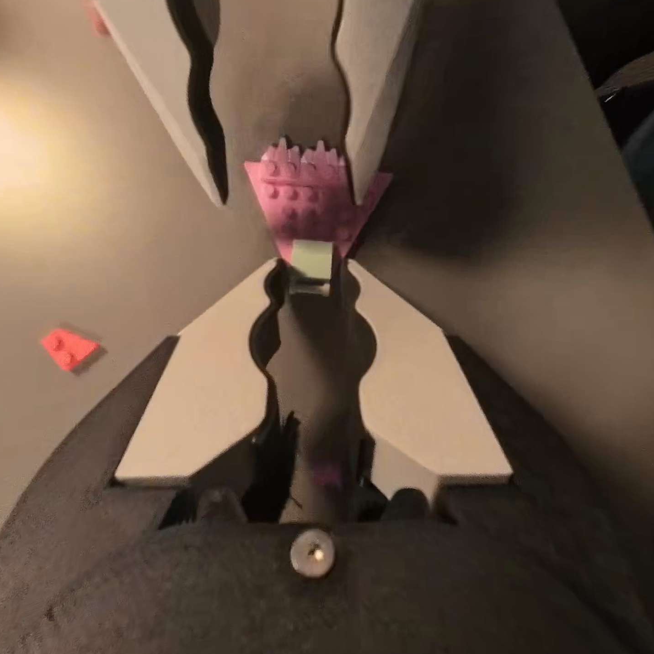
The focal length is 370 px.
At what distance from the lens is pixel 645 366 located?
0.157m

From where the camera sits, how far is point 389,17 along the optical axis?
0.085 metres

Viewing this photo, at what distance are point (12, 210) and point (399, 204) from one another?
0.163 metres

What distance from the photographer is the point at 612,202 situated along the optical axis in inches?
6.26

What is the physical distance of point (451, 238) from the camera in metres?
0.156

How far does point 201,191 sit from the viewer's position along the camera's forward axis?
152 millimetres

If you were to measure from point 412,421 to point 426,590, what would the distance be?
1.17 inches

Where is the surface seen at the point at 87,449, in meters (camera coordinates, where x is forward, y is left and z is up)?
(0.068, 0.044, -0.022)

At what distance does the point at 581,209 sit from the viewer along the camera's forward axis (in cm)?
15.9

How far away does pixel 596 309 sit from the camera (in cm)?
15.7

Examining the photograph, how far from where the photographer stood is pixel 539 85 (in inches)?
6.28

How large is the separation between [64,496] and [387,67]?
117 mm

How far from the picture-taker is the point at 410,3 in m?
0.083

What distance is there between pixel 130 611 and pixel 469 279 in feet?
0.487

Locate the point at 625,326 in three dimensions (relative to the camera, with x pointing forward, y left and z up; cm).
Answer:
(15.7, -12.5, 0.1)

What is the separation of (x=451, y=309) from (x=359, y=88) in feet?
0.304

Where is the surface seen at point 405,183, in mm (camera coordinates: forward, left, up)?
(156, -34, 63)
